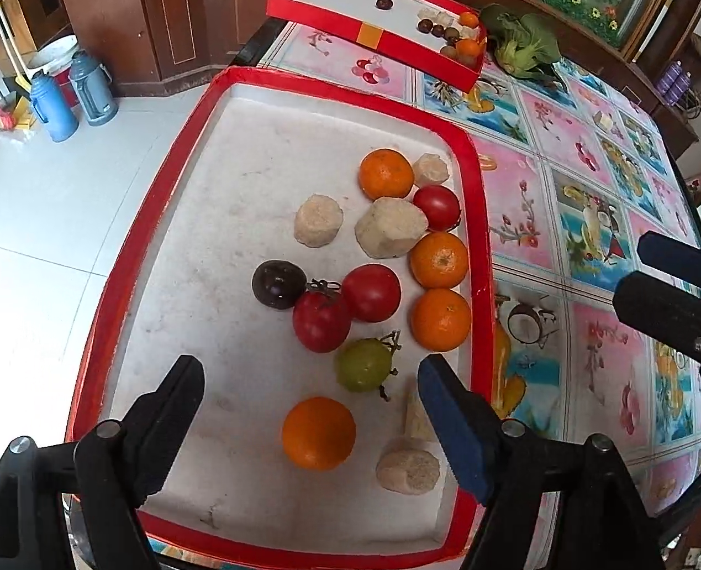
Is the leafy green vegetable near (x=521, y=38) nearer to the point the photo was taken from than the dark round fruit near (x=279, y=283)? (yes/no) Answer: no
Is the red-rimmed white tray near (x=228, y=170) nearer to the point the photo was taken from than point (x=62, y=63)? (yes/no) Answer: yes
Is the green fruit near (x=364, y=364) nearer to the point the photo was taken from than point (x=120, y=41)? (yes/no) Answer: yes
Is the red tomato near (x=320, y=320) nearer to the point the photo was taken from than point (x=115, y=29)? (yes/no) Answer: yes
